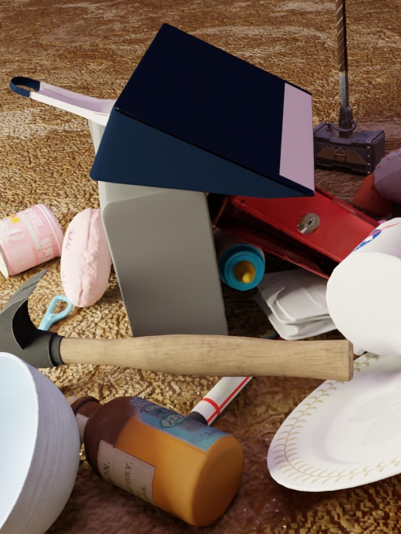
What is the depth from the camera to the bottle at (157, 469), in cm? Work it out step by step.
Edges: (69, 402), (238, 487)
True size parallel to the image plane ≈ 14.6 cm
Size in pixels = √((238 - 69)² + (487 - 402)²) = 189 px
Focal length ≈ 710 px
Distance from the camera = focal length × true size / size in pixels = 710 × 14.6 / 189 = 54.8 cm
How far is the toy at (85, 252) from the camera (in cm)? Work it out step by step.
Edges: (87, 208), (87, 307)
True size parallel to the image plane ≈ 10.9 cm
Size in pixels = 307 - 208 = 99 px
Distance from the camera = focal length × true size / size in pixels = 710 × 10.9 / 99 = 78.2 cm
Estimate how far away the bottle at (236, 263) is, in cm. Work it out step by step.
Edges: (215, 229), (256, 287)
True size parallel to the image plane ≈ 7.2 cm
Size in pixels = √((256 - 215)² + (287 - 229)²) = 71 px
Distance from the camera = focal length × true size / size in pixels = 710 × 7.2 / 71 = 72.0 cm
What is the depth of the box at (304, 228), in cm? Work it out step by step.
Edges: (211, 196), (341, 261)
True size parallel to the image plane ≈ 14.7 cm
Size in pixels = √((341 - 211)² + (261 - 196)²) = 145 px
Distance from the camera = focal length × true size / size in pixels = 710 × 14.7 / 145 = 72.0 cm
